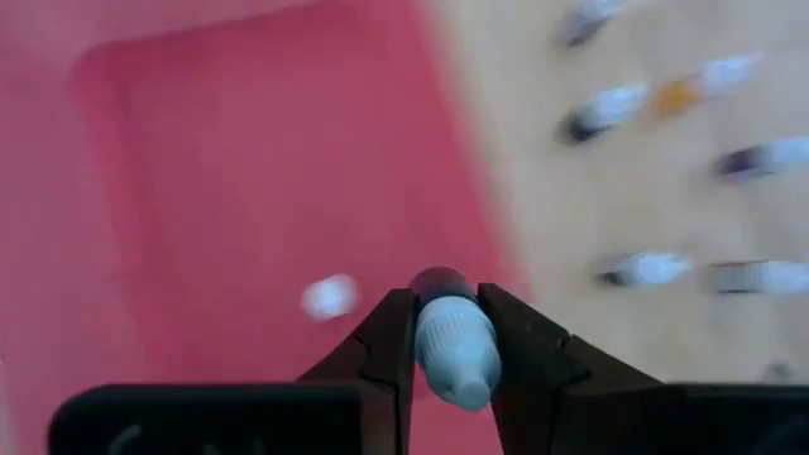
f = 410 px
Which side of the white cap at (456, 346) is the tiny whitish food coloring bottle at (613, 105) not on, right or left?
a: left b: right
a
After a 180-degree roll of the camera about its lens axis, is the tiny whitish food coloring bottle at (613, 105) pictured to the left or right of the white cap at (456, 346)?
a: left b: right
a
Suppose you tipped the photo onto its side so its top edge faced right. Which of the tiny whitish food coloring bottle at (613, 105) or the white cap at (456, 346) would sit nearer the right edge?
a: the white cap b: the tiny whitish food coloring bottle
b
